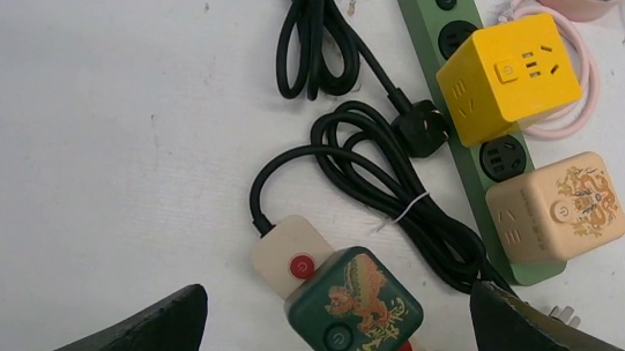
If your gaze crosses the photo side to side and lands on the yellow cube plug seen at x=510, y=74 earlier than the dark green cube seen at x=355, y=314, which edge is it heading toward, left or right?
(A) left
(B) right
(A) left
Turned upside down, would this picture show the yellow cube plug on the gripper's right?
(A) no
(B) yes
(A) no
